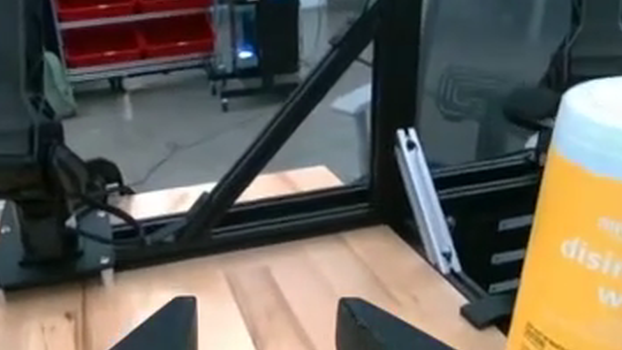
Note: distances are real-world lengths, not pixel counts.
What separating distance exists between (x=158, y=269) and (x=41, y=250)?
4.54 inches

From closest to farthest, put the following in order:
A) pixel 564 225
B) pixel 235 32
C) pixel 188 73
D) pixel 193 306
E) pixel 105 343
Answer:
1. pixel 193 306
2. pixel 564 225
3. pixel 105 343
4. pixel 235 32
5. pixel 188 73

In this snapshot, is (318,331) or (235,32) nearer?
(318,331)

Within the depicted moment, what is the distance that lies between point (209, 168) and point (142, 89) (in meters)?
1.786

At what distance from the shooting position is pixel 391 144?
61.1cm

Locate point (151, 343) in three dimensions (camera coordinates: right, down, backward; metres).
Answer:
(-0.023, 0.025, -0.080)

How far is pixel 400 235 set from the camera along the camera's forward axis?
0.625 meters

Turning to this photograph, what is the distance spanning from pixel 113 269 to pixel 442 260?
0.319 metres

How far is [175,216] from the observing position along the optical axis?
2.058 feet

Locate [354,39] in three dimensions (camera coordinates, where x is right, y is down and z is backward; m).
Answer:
(0.037, -0.124, -0.556)

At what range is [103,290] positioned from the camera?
520 millimetres

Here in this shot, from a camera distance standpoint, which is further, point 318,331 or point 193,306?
point 318,331

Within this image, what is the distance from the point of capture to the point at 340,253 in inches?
23.14

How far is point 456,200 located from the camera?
0.660m

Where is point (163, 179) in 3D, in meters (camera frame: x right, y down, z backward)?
(-0.755, 0.021, -2.853)

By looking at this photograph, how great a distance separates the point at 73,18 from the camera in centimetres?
409.6

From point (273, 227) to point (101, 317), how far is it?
0.668 ft

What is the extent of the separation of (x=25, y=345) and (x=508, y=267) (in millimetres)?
505

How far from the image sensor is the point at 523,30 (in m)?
1.741

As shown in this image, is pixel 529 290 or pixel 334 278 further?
pixel 334 278

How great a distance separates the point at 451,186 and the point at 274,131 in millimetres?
249

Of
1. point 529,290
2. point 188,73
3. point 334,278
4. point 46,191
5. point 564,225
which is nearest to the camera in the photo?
point 564,225

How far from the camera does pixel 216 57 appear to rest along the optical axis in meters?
4.146
